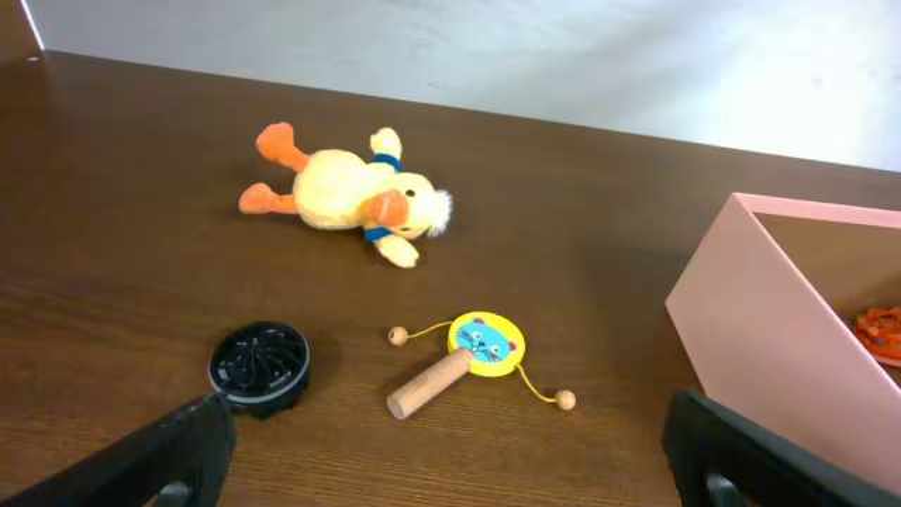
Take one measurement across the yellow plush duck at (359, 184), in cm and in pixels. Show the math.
Physical size ≈ 15.3 cm
Opposite edges: (259, 150), (449, 216)
Apparent size = √((449 − 259)² + (216 − 150)²) = 201 px
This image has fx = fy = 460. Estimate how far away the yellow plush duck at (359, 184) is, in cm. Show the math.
Distance from the camera = focal length × physical size ÷ apparent size = 460 × 15.3 ÷ 201 = 35.0 cm
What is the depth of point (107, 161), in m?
0.408
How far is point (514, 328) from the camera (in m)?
0.303
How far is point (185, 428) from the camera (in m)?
0.079
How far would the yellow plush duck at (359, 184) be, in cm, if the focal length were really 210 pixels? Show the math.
Distance from the camera = focal length × physical size ÷ apparent size = 210 × 15.3 ÷ 201 = 16.0 cm
